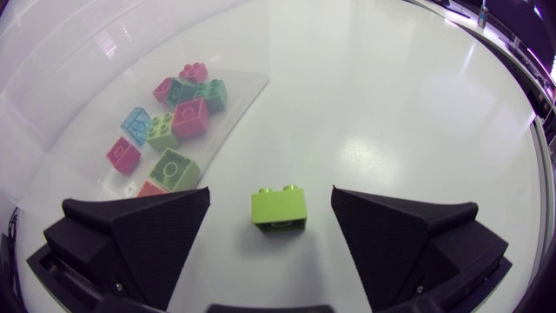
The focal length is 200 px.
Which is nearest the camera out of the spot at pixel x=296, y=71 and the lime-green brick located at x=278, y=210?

lime-green brick located at x=278, y=210

